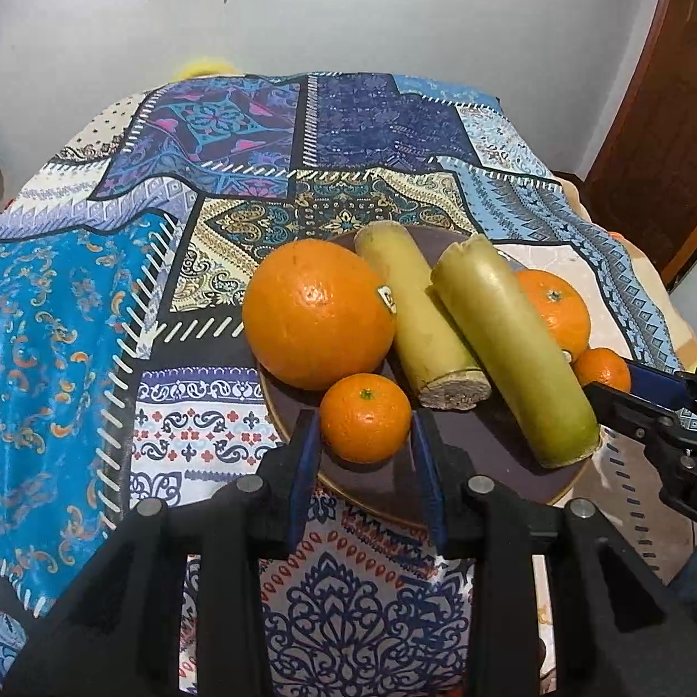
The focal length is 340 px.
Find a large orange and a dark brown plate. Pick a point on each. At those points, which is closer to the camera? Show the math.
Large orange: at (319, 321), depth ~ 12.3 cm
Dark brown plate: at (486, 431), depth ~ 16.1 cm
Compare the depths: 12.3 < 16.1
Closer: large orange
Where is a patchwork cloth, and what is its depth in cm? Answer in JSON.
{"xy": [90, 379], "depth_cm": 13.3}
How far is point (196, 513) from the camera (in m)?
0.066
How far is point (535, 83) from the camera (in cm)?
116.7
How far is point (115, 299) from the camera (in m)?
0.155
